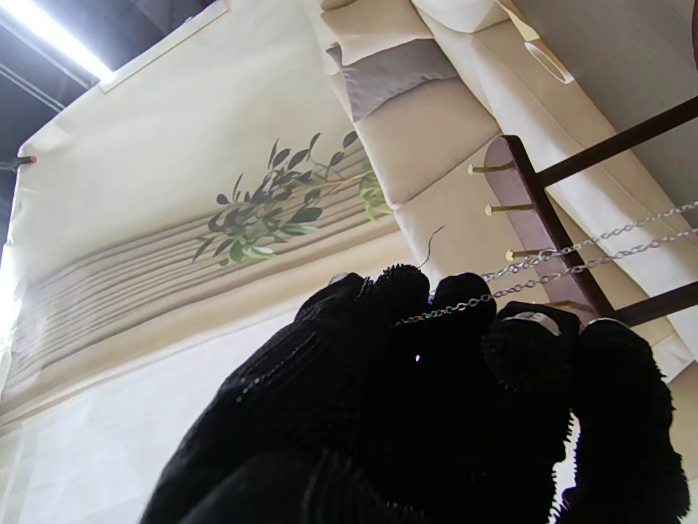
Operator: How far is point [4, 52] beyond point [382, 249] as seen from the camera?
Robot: Approximately 73.3 inches.
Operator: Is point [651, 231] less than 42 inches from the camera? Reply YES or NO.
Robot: YES.
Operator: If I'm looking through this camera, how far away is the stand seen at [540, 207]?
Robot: Approximately 11.4 inches.
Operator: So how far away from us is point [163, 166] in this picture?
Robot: Approximately 33.8 inches.
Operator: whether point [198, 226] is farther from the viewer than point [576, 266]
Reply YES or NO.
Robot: YES.
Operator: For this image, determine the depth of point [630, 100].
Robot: Approximately 18.1 inches.
